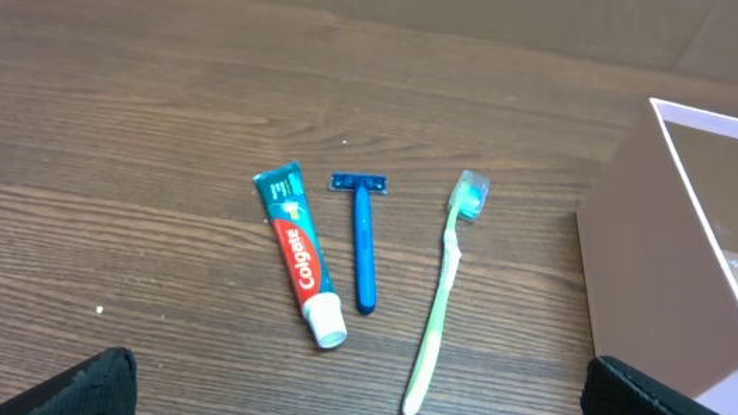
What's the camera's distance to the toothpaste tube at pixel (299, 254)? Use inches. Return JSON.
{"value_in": 10.4}
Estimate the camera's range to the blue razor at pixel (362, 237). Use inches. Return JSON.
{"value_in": 11.5}
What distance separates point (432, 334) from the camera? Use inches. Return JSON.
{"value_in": 10.1}
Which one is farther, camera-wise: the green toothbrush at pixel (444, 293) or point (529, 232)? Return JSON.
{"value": "point (529, 232)"}
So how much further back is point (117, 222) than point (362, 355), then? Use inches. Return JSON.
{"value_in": 1.5}
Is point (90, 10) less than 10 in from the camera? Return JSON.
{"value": false}
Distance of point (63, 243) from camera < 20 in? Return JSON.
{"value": true}
